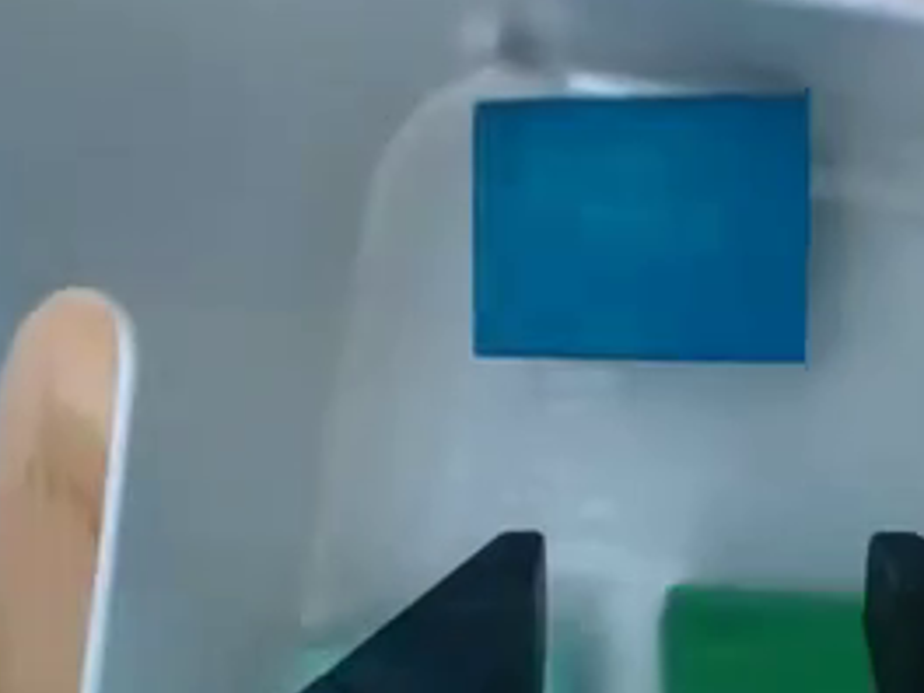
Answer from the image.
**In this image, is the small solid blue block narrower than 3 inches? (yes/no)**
Yes

